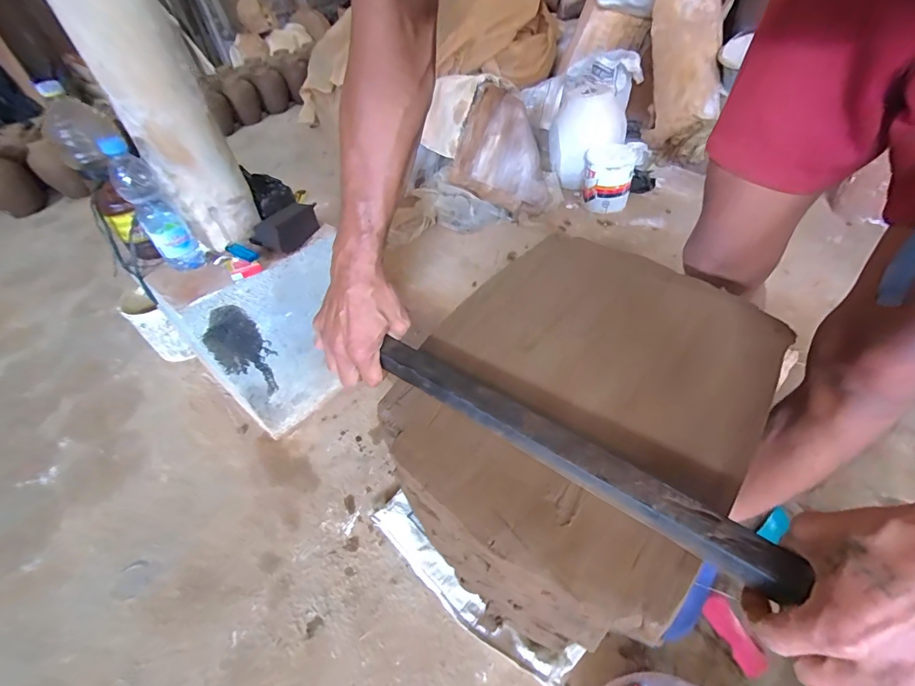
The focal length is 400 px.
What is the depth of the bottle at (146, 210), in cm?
73.1
